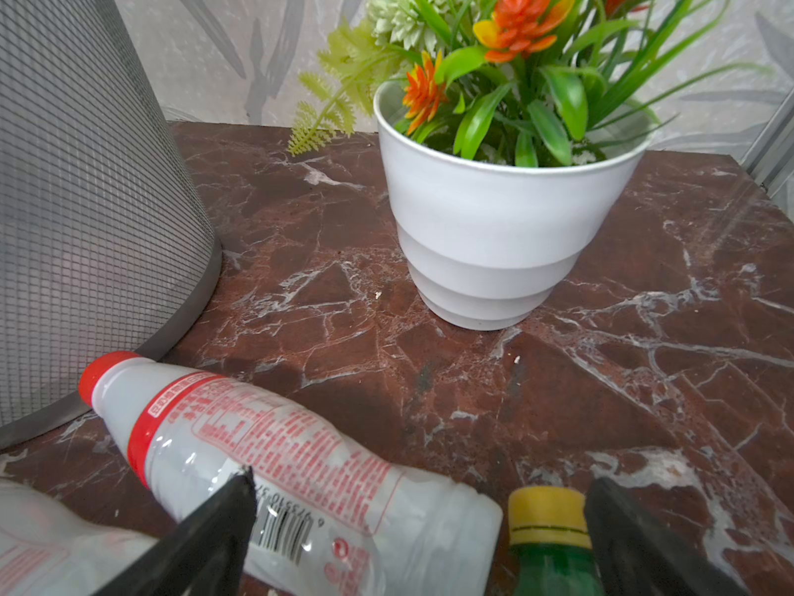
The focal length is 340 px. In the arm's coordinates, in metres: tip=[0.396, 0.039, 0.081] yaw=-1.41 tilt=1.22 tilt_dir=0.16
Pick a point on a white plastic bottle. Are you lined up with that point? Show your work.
White plastic bottle: at (366, 526)
Where the gripper would land if lowered vertically: (412, 512)
Error right in the image ≈ -0.014 m
Error up in the image ≈ -0.003 m
Image right, in the arm's axes = (cos(yaw), sin(yaw)) = (cos(-1.41), sin(-1.41)) = (0.160, -0.987)
Image up, in the arm's axes = (-sin(yaw), cos(yaw)) = (0.987, 0.160)
Move = error right × image right + error up × image up = -0.014 × (0.160, -0.987) + (-0.003) × (0.987, 0.160) = (-0.005, 0.013) m
Target = tip + move = (0.396, 0.039) + (-0.005, 0.013) = (0.391, 0.052) m
Distance to move = √((-0.005)² + 0.013²) = 0.014 m
Lined up (within 0.02 m)? 0.014 < 0.02, so yes
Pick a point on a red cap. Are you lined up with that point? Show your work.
Red cap: at (99, 367)
Where the gripper would land if lowered vertically: (412, 512)
Error right in the image ≈ -0.156 m
Error up in the image ≈ 0.067 m
Image right, in the arm's axes = (cos(yaw), sin(yaw)) = (cos(-1.41), sin(-1.41)) = (0.160, -0.987)
Image up, in the arm's axes = (-sin(yaw), cos(yaw)) = (0.987, 0.160)
Move = error right × image right + error up × image up = -0.156 × (0.160, -0.987) + 0.067 × (0.987, 0.160) = (0.041, 0.165) m
Target = tip + move = (0.396, 0.039) + (0.041, 0.165) = (0.437, 0.204) m
Distance to move = √(0.041² + 0.165²) = 0.170 m
Lined up (within 0.02 m)? 0.170 ≥ 0.02, so no
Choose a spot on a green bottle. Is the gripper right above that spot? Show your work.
Green bottle: at (545, 510)
Where the gripper would land if lowered vertically: (412, 512)
Error right in the image ≈ 0.049 m
Error up in the image ≈ 0.004 m
Image right, in the arm's axes = (cos(yaw), sin(yaw)) = (cos(-1.41), sin(-1.41)) = (0.160, -0.987)
Image up, in the arm's axes = (-sin(yaw), cos(yaw)) = (0.987, 0.160)
Move = error right × image right + error up × image up = 0.049 × (0.160, -0.987) + 0.004 × (0.987, 0.160) = (0.012, -0.048) m
Target = tip + move = (0.396, 0.039) + (0.012, -0.048) = (0.408, -0.009) m
Distance to move = √(0.012² + (-0.048)²) = 0.049 m
Lined up (within 0.02 m)? 0.049 ≥ 0.02, so no
